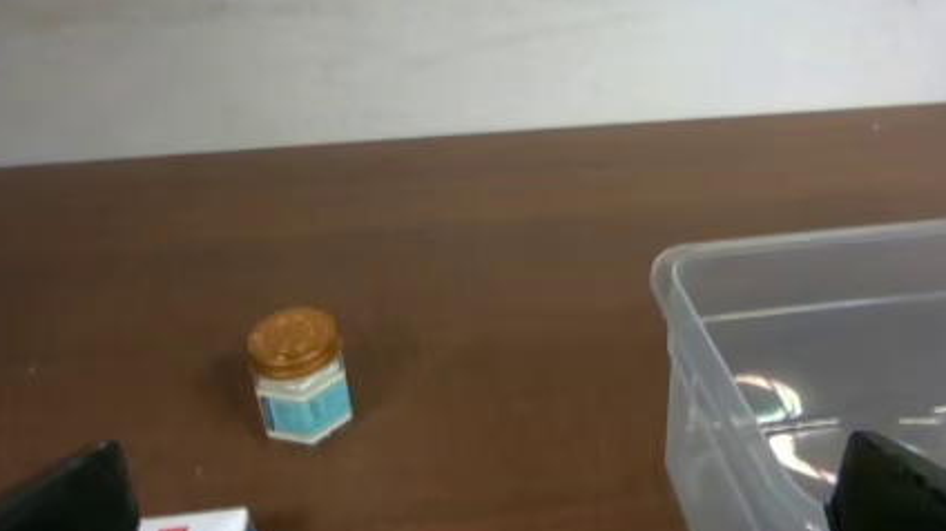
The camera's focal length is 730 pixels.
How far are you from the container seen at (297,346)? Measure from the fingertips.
22.7 cm
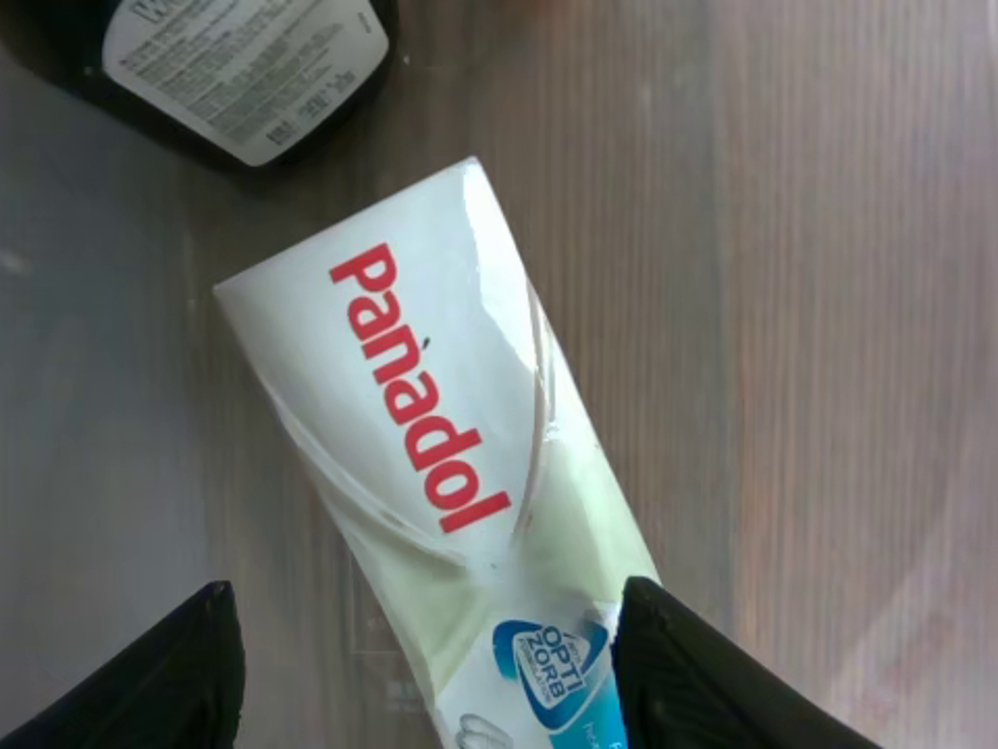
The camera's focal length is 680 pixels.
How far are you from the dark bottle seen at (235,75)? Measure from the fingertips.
8.6 cm
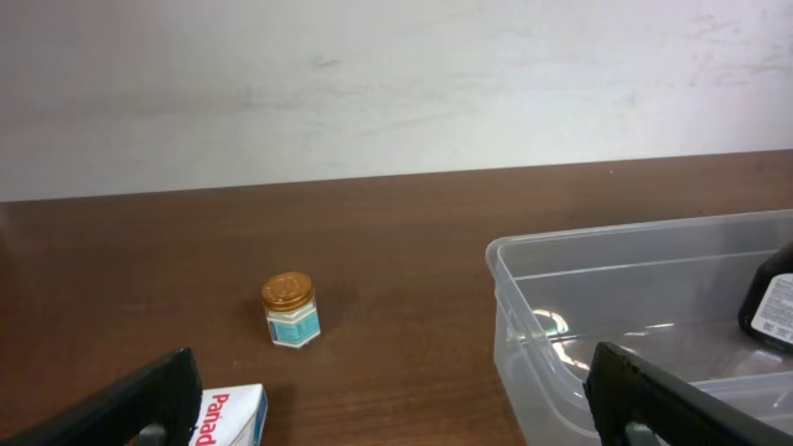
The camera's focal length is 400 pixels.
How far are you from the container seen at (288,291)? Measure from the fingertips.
22.9 cm
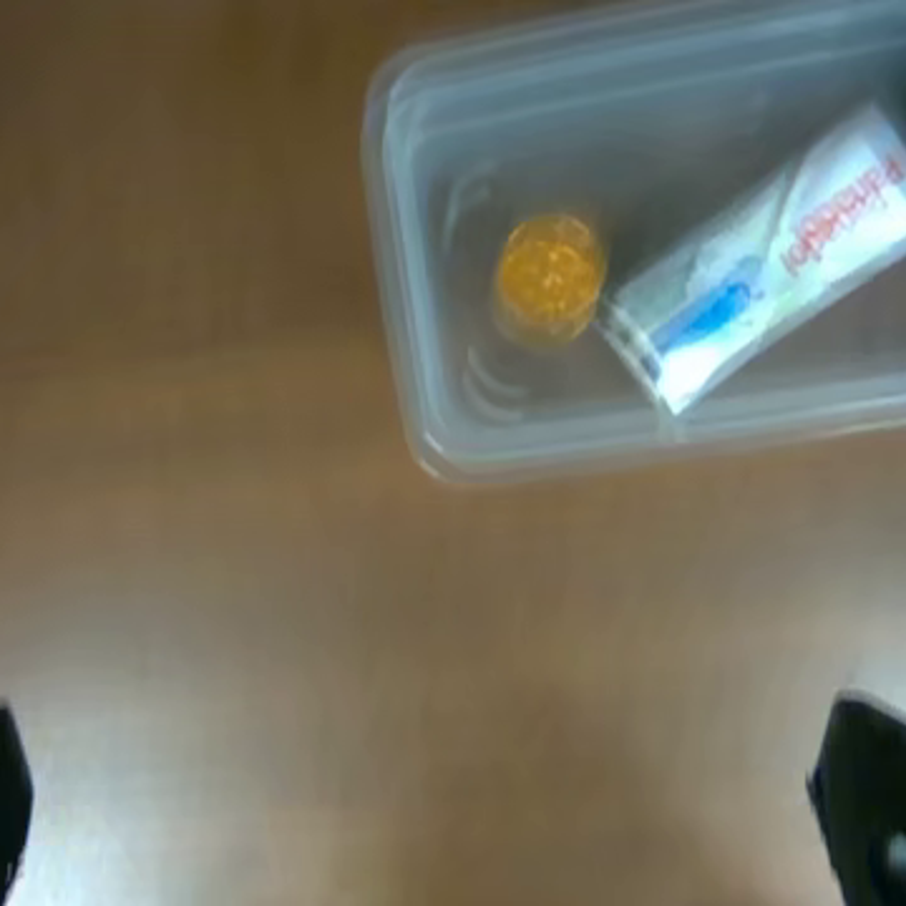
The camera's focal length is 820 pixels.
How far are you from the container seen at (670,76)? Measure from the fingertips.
27.0 cm
